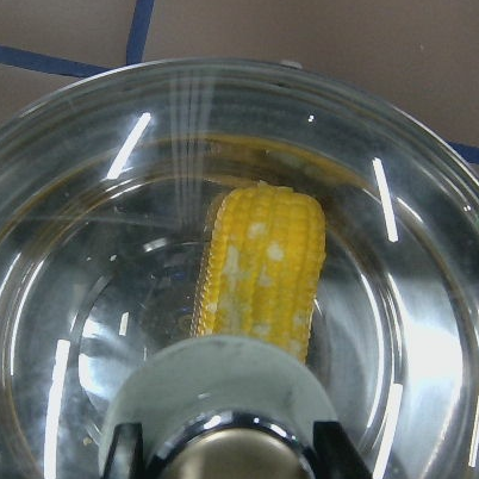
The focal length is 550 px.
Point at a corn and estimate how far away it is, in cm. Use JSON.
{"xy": [263, 259], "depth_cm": 22.9}
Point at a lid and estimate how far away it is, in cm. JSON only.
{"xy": [42, 271], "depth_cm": 24.0}
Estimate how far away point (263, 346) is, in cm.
15.6
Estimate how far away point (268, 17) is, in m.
0.323
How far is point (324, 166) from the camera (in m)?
0.214
